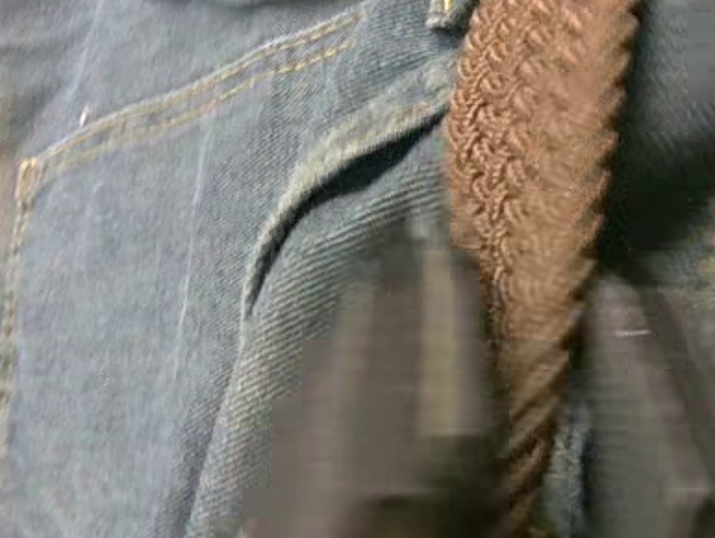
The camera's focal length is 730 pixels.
Report the depth value at the point at (391,349). Measure in centimeters.
6.2 centimetres.

Report the depth value at the point at (108,249). Measure in centimeters.
15.7 centimetres.

Report the depth value at the point at (113,169). Measure in centimeters.
16.2 centimetres.

